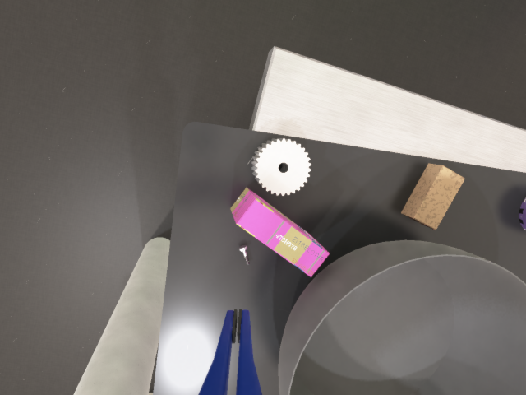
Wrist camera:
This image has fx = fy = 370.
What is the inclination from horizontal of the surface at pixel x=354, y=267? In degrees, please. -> 86
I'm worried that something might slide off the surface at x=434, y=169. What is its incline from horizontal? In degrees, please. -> 90
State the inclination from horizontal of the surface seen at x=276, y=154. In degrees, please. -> 0
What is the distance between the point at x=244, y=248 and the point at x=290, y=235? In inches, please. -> 2.5
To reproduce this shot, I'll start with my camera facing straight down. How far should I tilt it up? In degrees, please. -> 14
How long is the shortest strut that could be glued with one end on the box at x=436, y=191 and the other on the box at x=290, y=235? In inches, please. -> 3.6
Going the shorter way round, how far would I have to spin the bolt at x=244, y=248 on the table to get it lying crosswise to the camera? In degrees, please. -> 74
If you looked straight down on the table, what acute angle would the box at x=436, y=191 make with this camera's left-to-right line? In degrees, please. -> 62
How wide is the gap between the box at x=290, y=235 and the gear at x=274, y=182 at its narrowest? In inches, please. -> 0.3
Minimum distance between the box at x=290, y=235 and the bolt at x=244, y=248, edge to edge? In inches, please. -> 0.7
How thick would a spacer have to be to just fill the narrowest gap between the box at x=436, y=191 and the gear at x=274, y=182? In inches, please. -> 4.2
